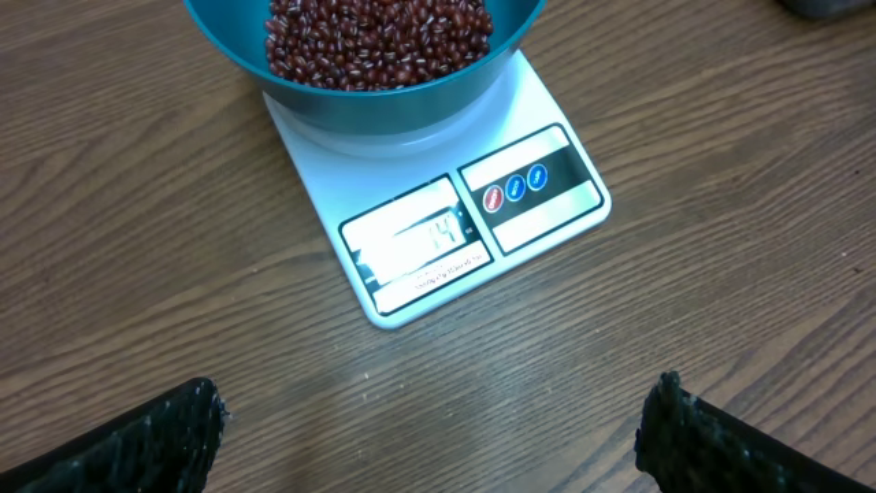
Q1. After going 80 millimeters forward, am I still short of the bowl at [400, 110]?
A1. yes

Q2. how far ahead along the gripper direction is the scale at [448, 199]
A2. Looks like 16.2 centimeters.

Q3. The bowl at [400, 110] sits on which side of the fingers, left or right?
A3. Pretty sure it's left.

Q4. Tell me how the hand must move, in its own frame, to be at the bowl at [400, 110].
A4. Move 1.6 centimeters left, 4.2 centimeters up and 12.4 centimeters forward.

